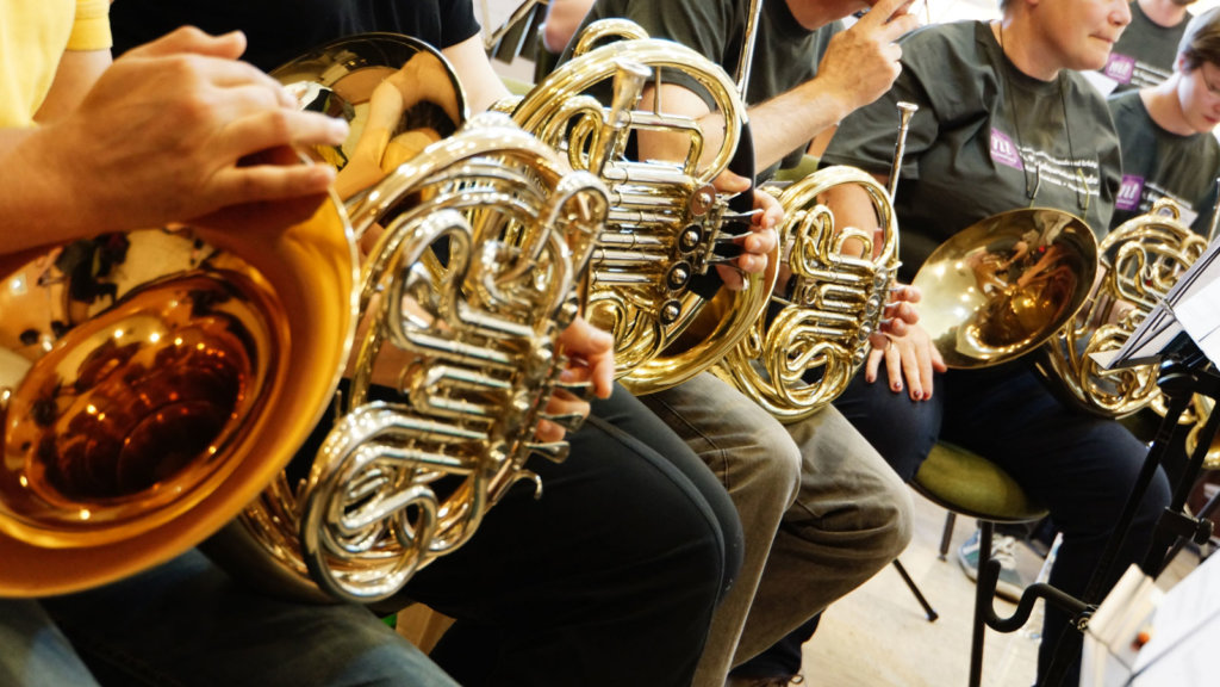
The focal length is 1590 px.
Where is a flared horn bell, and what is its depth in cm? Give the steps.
Location: (1006, 284)
Opposite edges: (929, 335), (1090, 230)
Apparent span = √((1090 − 929)² + (335 − 230)²) = 192 px
Physical span ≈ 29.3 cm
Depth = focal length × physical span ÷ apparent span = 1590 × 29.3 ÷ 192 = 242.6 cm
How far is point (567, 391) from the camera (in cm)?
158.7
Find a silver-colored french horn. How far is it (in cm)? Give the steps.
Location: (651, 203)
Opposite edges: (607, 19), (691, 376)
Apparent span = √((691 − 607)² + (376 − 19)²) = 367 px
Physical span ≈ 43.1 cm
Depth = focal length × physical span ÷ apparent span = 1590 × 43.1 ÷ 367 = 186.7 cm
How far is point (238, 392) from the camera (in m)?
1.434
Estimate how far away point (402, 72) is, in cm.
165.2
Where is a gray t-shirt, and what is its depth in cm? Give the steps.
Location: (981, 140)
Opposite edges: (840, 125), (1118, 154)
Apparent span = √((1118 − 840)² + (154 − 125)²) = 280 px
Physical span ≈ 44.8 cm
Depth = focal length × physical span ÷ apparent span = 1590 × 44.8 ÷ 280 = 254.4 cm
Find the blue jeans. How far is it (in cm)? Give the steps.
Location: (1029, 456)
Opposite edges: (857, 376), (1150, 542)
Apparent span = √((1150 − 857)² + (542 − 376)²) = 337 px
Physical span ≈ 51.4 cm
Depth = focal length × physical span ÷ apparent span = 1590 × 51.4 ÷ 337 = 242.5 cm
